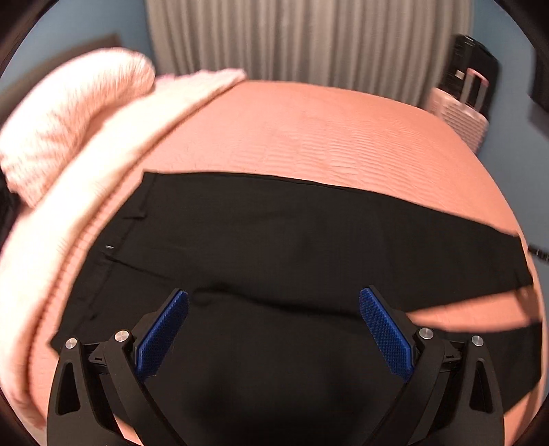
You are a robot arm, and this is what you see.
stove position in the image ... Not in the image
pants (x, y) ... (274,240)
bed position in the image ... (326,137)
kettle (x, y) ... Not found
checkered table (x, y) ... No checkered table in view
